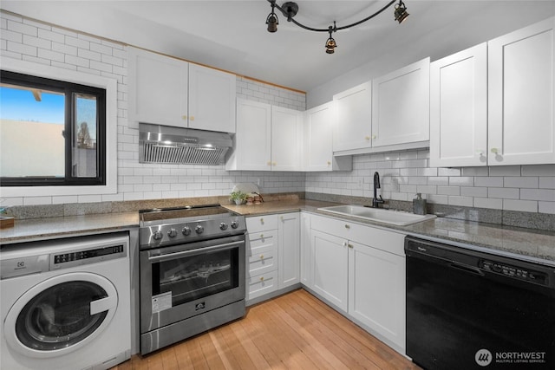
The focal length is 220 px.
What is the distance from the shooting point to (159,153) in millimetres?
2320

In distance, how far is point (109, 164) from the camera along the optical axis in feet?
7.14

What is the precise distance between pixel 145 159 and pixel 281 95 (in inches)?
79.9

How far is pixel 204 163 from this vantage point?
8.78 ft

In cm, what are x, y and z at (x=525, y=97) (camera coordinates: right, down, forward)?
(147, -52, 133)

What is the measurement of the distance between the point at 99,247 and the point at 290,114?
244cm

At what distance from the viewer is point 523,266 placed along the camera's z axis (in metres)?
1.08

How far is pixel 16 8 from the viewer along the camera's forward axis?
1.76 metres

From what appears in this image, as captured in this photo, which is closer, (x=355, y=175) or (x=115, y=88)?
(x=115, y=88)

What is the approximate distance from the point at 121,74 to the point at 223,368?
9.05 ft

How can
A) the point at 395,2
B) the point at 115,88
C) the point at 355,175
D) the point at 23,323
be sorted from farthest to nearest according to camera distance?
1. the point at 355,175
2. the point at 115,88
3. the point at 395,2
4. the point at 23,323

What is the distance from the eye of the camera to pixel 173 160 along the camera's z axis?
8.13ft

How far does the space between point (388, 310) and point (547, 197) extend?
1.31 metres

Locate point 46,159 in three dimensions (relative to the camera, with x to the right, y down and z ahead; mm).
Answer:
(-2074, -233, 2006)

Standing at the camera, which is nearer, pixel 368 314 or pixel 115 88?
pixel 368 314

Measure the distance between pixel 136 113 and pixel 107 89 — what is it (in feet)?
1.61

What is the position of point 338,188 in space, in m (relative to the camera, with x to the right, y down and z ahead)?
(0.82, 0.05, 3.01)

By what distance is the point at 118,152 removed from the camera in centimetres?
223

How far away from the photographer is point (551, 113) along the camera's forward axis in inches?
49.3

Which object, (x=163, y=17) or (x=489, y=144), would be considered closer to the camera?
(x=489, y=144)

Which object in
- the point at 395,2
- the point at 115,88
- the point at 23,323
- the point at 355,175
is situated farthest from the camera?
the point at 355,175

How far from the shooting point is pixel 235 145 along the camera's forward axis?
2.60 m

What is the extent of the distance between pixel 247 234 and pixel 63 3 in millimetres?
2360
